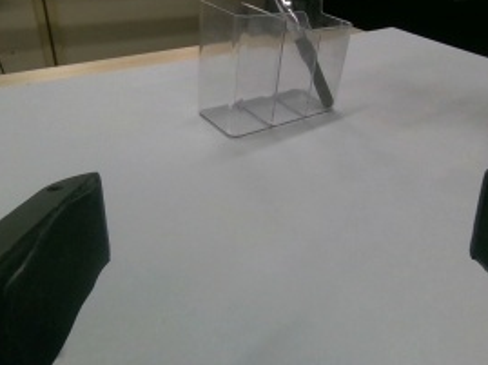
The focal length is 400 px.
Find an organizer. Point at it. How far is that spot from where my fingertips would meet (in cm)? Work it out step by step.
Where the fingertips would meet: at (284, 188), depth ≈ 11.4 cm
Organizer: at (273, 51), depth ≈ 30.8 cm
Ahead = object depth - fingertip depth = 30.8 - 11.4 = 19.4 cm
Right of the fingertips ≈ 0.8 cm
Down from the fingertips ≈ -9.4 cm
Straight-line distance = √(ahead² + right² + down²) = √(19.4² + 0.8² + (-9.4)²) = 21.6 cm
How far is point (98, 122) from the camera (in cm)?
33.5
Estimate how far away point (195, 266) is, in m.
0.214
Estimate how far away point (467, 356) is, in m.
0.182
